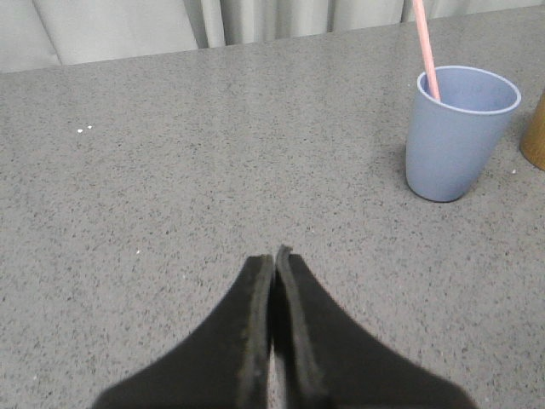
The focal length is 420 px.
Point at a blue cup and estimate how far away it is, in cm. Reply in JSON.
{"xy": [455, 132], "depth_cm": 32.7}
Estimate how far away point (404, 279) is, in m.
0.326
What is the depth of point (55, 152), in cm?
45.1
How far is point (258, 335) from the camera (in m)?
0.078
